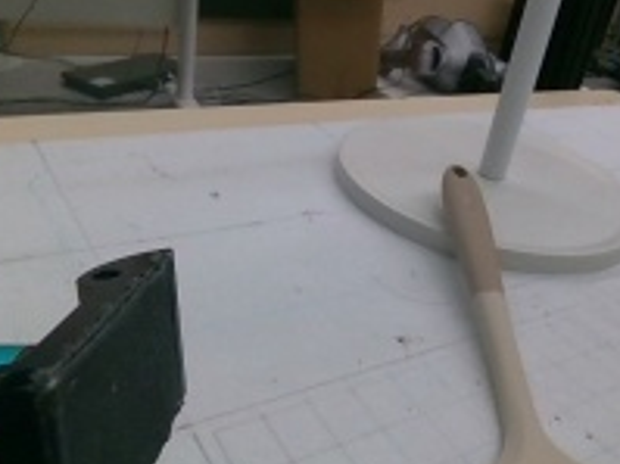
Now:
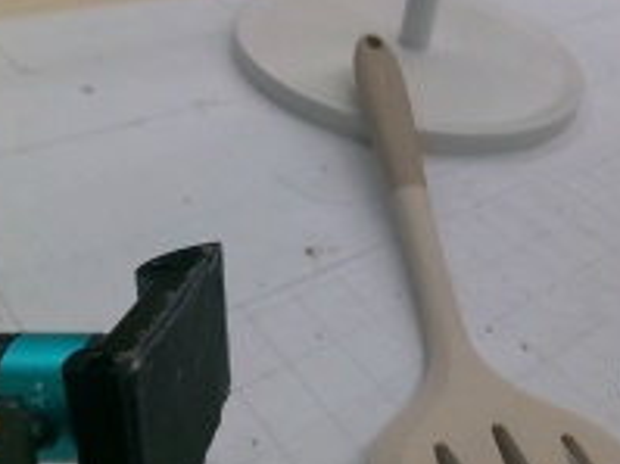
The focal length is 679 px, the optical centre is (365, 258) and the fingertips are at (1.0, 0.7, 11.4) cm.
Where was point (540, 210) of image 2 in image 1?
[603, 324]
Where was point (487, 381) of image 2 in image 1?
[557, 458]
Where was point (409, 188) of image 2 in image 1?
[489, 293]
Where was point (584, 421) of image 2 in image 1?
out of view
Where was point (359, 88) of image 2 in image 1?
[446, 209]
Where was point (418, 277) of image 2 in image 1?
[495, 369]
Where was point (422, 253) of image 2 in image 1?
[499, 349]
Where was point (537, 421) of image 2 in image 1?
out of view
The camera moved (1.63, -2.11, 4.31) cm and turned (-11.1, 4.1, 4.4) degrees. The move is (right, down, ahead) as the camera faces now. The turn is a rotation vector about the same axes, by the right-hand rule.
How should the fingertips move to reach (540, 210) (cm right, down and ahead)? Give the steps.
Match in image 1: (603, 324)
Lens distortion: small
Without the rotation = (603, 324) rotated by (11.1, -4.1, -4.4) degrees = (549, 176)
Parallax in y = 176 - 210 = -34 px
Pixels from centre = 176 - 258 = -82 px
Depth = (focal length * move down - pixels from centre * move ahead) / parallax = (679 * (-2.11) - (-82) * 4.31) / (-34) = (-1432.69 - (-353.42)) / (-34) = -1079.27 / (-34) = 31.7 cm
Right of the camera = (x - centre x) * depth / focal length = (540 - 365) * 31.7 / 679 = 8.2 cm
Down from the camera = (y - centre y) * depth / focal length = (210 - 258) * 31.7 / 679 = -2.2 cm
From the fingertips = (right, down, depth) - fingertips = (8.2, -2.2, 31.7) - (1.0, 0.7, 11.4) = (7.2, -2.9, 20.3) cm
Would the fingertips close on that exact spot? no
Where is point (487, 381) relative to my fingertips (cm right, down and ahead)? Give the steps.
Match in image 1: (557, 458)
Lens distortion: small
Without the rotation = (557, 458) rotated by (11.1, -4.1, -4.4) degrees = (509, 306)
Parallax in y = 306 - 381 = -75 px
Pixels from centre = 306 - 258 = 48 px
Depth = (focal length * move down - pixels from centre * move ahead) / parallax = (679 * (-2.11) - 48 * 4.31) / (-75) = (-1432.69 - 206.88) / (-75) = -1639.57 / (-75) = 21.9 cm
Right of the camera = (x - centre x) * depth / focal length = (487 - 365) * 21.9 / 679 = 3.9 cm
Down from the camera = (y - centre y) * depth / focal length = (381 - 258) * 21.9 / 679 = 4.0 cm
From the fingertips = (right, down, depth) - fingertips = (3.9, 4.0, 21.9) - (1.0, 0.7, 11.4) = (2.9, 3.3, 10.5) cm
Would the fingertips close on that exact spot? no
